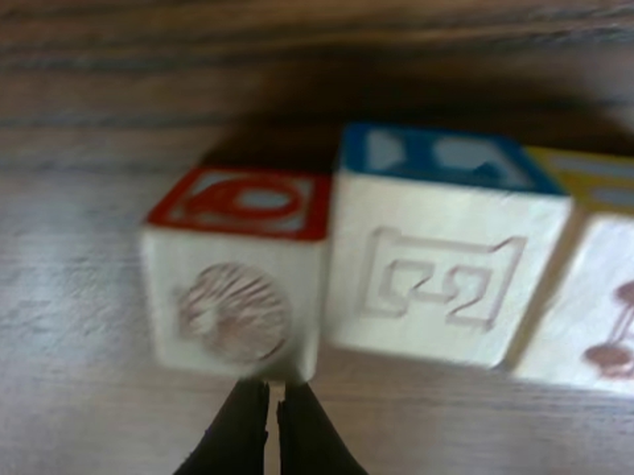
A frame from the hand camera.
The depth of point column 402, row 174 is 6.3 cm.
The image puts point column 139, row 432 at a depth of 13.9 cm.
Depth comparison of point column 252, row 443 and point column 8, row 442: the farther is point column 8, row 442.
In camera coordinates, point column 415, row 95 has a depth of 8.3 cm.
In this image, the depth of point column 598, row 374 is roughly 7.2 cm.
A straight line from point column 8, row 442 to point column 402, row 174 would be 17.8 cm long.
The estimated depth of point column 140, row 181 from the camera is 9.5 cm.
